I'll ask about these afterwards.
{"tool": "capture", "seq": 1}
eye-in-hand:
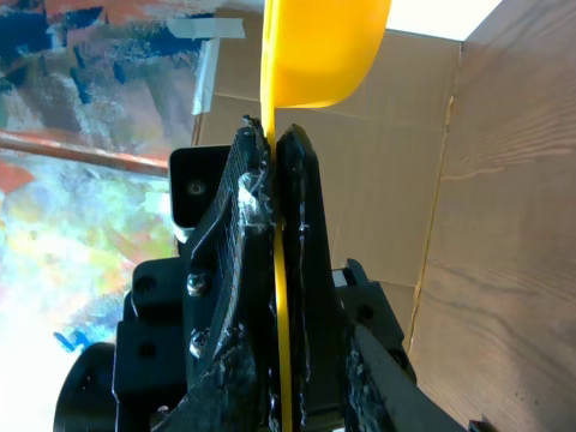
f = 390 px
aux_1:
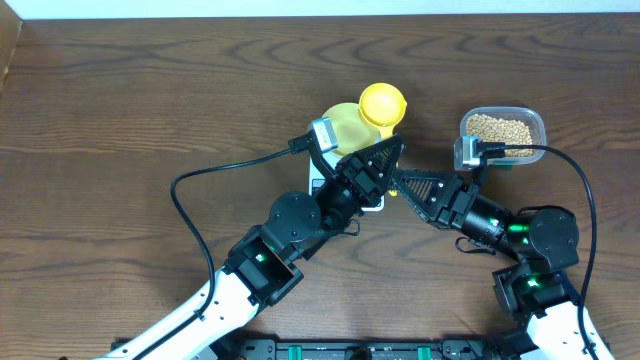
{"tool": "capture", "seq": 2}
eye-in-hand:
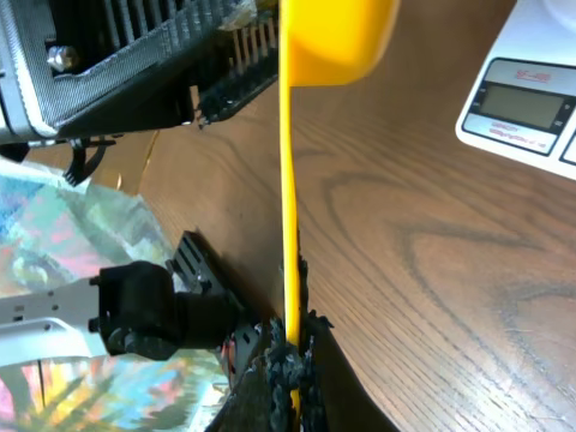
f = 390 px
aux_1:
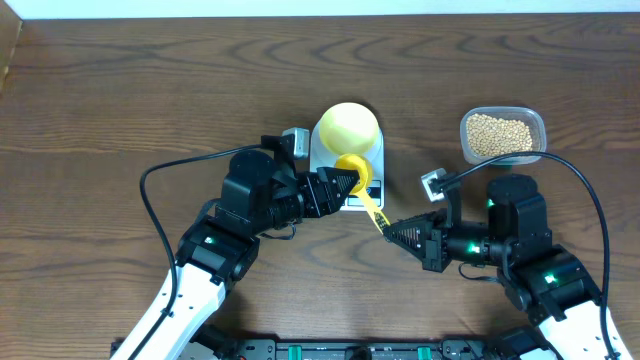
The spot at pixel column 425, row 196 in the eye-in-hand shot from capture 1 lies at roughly 93 centimeters from the camera.
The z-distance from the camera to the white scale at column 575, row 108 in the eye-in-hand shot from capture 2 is 23 centimeters.
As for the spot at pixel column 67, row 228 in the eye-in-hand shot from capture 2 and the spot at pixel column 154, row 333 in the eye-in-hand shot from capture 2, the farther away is the spot at pixel column 67, row 228 in the eye-in-hand shot from capture 2.
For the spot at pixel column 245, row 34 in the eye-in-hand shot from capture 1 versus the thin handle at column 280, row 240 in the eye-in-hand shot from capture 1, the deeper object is the spot at pixel column 245, row 34 in the eye-in-hand shot from capture 1.
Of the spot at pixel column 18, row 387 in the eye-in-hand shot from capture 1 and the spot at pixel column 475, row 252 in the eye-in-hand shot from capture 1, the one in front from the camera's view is the spot at pixel column 475, row 252 in the eye-in-hand shot from capture 1.
